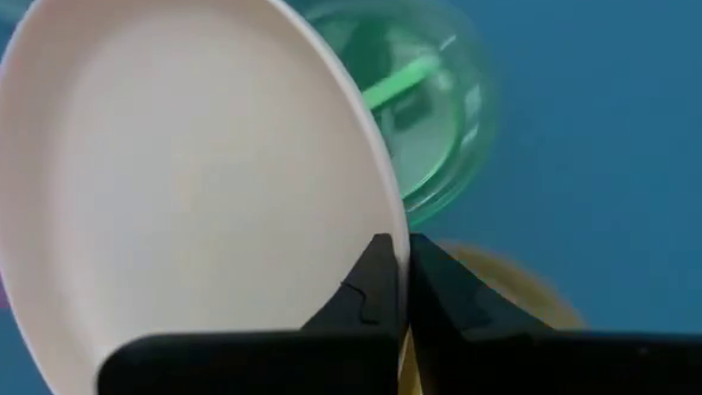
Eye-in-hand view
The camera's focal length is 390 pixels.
Q: In this photo, does the surface at (53, 78) lie less than 310 millimeters from the point the shot was taken from?
A: yep
Q: Tell which is farther away: the surface at (209, 81) or the surface at (11, 268).
A: the surface at (11, 268)
Q: Depth estimate for the surface at (59, 152), please.
A: about 153 millimeters
Q: Say which is more distant from the camera: the surface at (446, 195) or the surface at (97, 135).
A: the surface at (446, 195)
Q: How far into the scene is the surface at (226, 207), counting from the camera?
A: about 136 millimeters
Q: Report the point-to-point distance between the surface at (53, 78) and the surface at (11, 268).
A: about 76 millimeters
